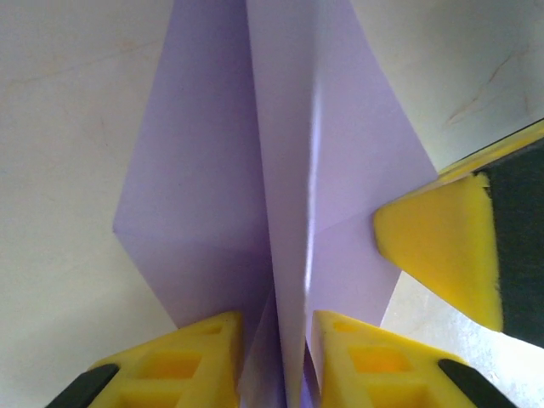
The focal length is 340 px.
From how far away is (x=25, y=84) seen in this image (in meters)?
0.082

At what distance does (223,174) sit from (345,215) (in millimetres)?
43

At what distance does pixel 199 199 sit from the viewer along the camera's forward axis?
0.321 ft

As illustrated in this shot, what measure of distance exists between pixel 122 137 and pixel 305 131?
0.052 meters

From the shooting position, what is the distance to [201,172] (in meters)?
0.097

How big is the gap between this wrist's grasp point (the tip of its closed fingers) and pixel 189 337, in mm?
28

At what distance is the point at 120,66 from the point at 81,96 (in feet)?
0.042

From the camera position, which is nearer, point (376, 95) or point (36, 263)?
point (36, 263)

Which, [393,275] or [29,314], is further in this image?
[393,275]

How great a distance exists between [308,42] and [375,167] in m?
0.045

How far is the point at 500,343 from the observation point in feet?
0.484

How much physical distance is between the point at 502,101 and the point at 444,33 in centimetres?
3.7

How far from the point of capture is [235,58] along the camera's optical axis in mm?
95

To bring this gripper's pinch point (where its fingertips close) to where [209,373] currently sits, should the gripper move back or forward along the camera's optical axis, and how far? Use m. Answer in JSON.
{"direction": "back", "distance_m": 0.032}

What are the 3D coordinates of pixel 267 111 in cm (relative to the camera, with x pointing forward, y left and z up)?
(9.6, 0.1, 2.6)

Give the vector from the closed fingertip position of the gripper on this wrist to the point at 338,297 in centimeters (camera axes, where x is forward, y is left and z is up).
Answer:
(2.3, -2.2, 0.2)

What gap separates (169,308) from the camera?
102mm

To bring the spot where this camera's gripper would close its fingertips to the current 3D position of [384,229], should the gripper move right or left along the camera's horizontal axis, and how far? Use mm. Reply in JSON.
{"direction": "right", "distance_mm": 33}

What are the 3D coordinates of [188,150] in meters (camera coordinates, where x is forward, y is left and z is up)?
(0.095, 0.024, 0.015)

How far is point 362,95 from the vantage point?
4.25 inches

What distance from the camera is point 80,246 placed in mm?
92

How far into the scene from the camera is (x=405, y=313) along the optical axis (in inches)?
5.06

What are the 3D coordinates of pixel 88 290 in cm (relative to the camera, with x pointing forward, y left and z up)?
(9.4, 5.2, -2.5)

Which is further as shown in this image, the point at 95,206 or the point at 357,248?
the point at 357,248
